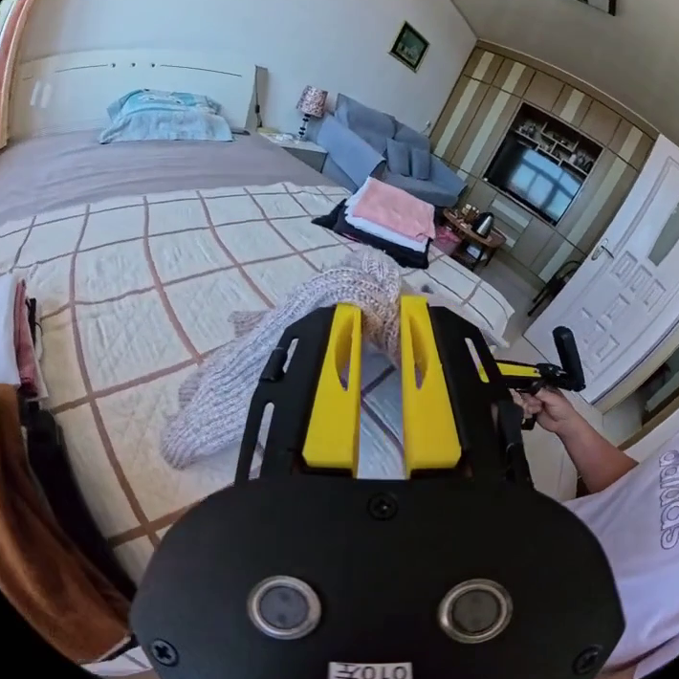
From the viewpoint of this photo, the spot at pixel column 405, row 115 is 9 feet away.
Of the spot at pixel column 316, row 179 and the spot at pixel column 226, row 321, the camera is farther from the spot at pixel column 316, row 179.
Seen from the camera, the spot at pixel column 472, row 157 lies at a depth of 10 feet.
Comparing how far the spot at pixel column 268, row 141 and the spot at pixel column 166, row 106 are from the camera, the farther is the spot at pixel column 268, row 141.
